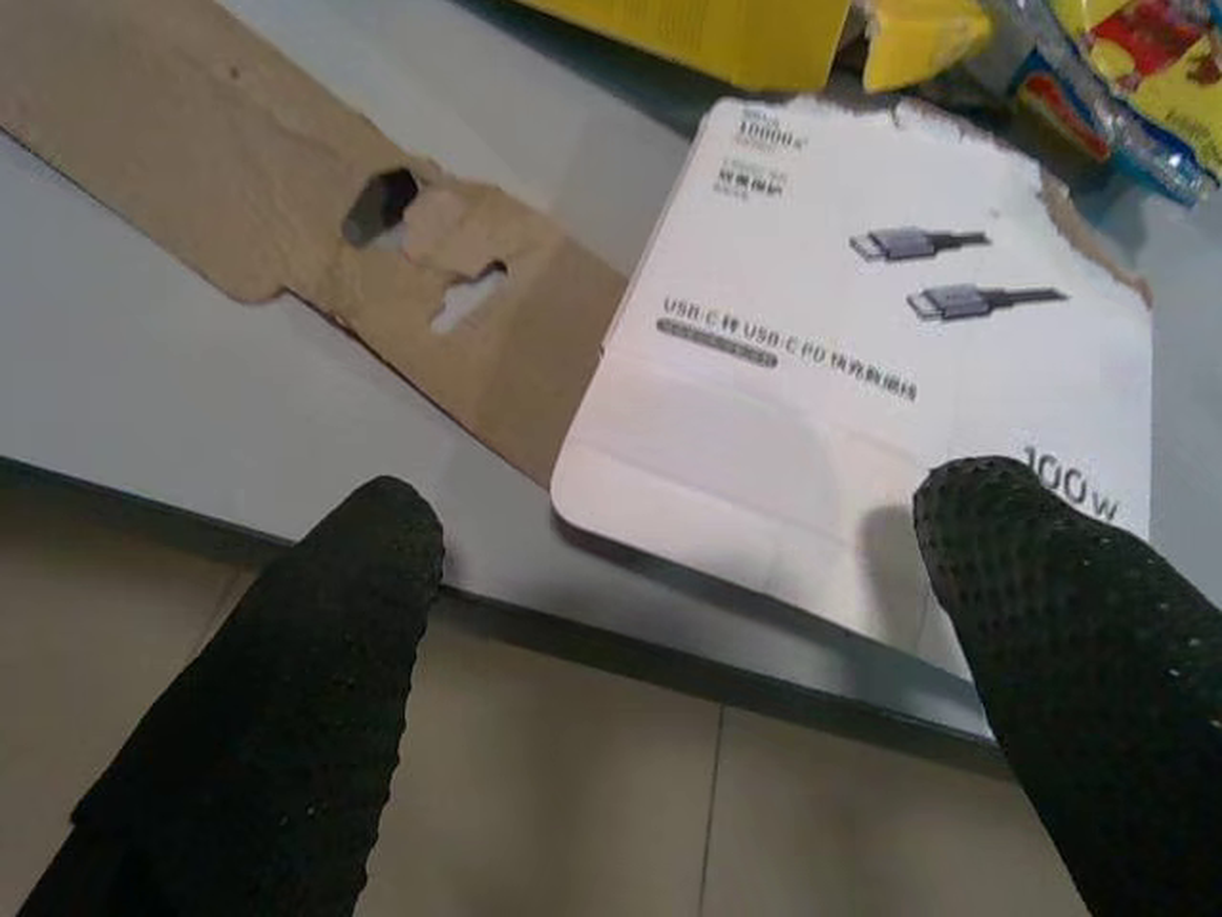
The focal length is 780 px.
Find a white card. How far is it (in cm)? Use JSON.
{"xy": [860, 383], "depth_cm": 13.5}
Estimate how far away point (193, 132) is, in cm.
14.7
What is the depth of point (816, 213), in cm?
15.1
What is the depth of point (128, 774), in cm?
5.7
